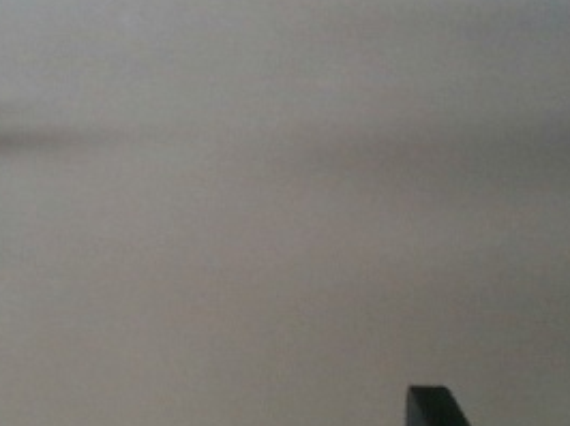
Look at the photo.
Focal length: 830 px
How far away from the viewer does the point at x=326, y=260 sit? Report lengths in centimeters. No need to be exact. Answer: 64 cm.
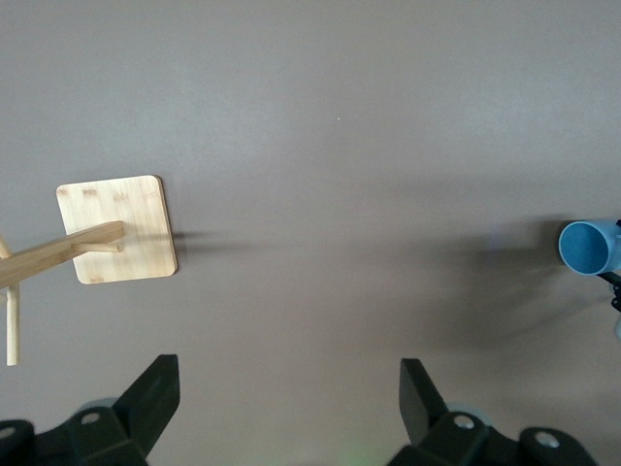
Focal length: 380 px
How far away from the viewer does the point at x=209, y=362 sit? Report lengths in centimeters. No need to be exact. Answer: 65 cm.
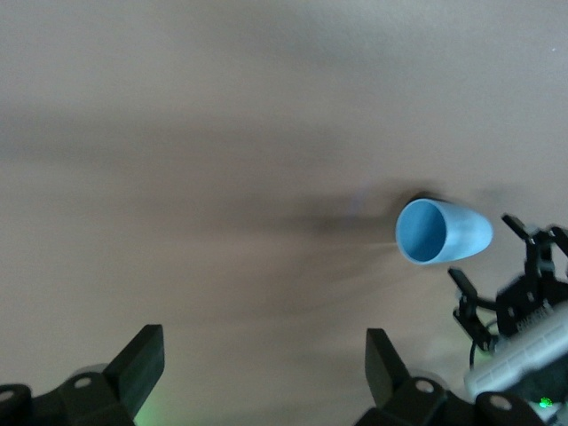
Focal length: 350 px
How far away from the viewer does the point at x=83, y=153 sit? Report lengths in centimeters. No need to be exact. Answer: 29 cm.
